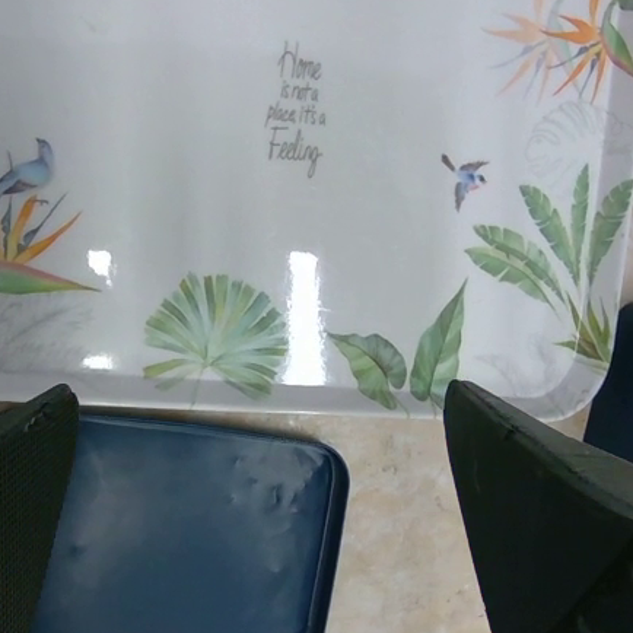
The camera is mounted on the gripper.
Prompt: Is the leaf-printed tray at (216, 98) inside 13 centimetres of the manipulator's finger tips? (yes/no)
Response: no

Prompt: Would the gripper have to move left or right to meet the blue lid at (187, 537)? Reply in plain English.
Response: To grasp the blue lid at (187, 537), the jaws have to slide left.

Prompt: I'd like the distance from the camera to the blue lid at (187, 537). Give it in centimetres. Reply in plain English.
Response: The picture puts the blue lid at (187, 537) at a depth of 31.5 centimetres.

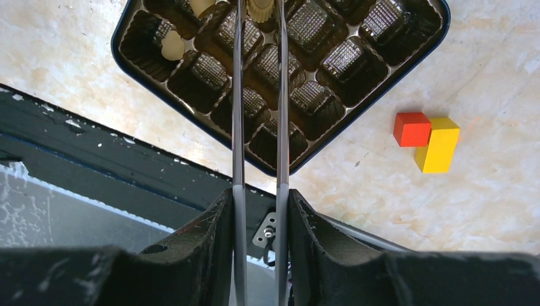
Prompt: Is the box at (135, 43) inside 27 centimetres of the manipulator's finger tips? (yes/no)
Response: yes

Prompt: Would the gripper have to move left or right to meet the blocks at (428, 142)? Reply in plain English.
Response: To grasp the blocks at (428, 142), the jaws have to slide right.

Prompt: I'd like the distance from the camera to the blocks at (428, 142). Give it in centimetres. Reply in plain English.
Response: The picture puts the blocks at (428, 142) at a depth of 26.1 centimetres.

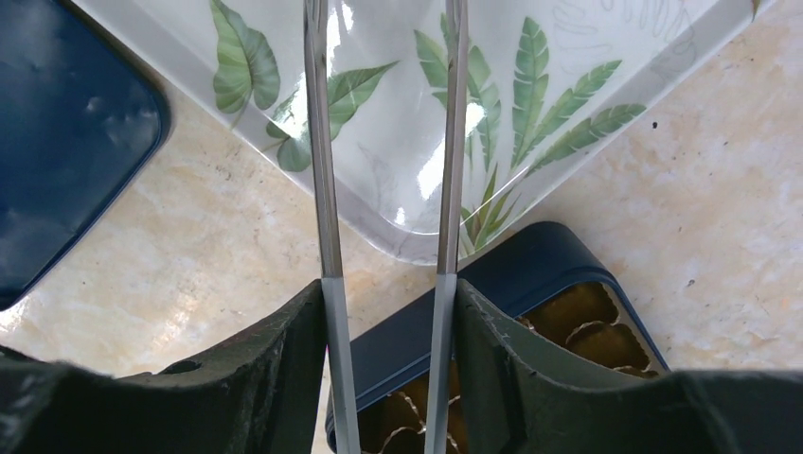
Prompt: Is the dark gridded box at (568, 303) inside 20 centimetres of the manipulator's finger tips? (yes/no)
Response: yes

